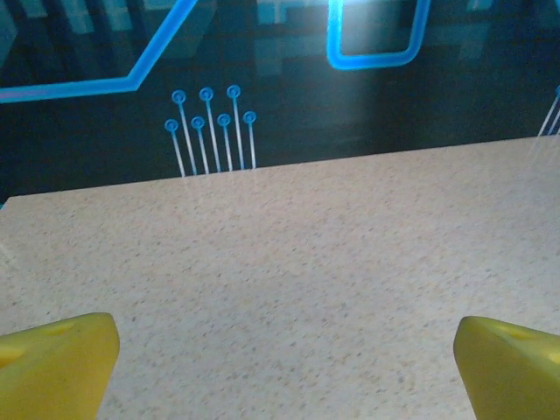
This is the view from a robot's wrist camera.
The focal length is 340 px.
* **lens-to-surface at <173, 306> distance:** 35.0 centimetres.
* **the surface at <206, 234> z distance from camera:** 42.9 centimetres.
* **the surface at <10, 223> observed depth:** 45.7 centimetres.
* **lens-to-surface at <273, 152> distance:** 53.0 centimetres.
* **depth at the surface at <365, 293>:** 35.5 centimetres.
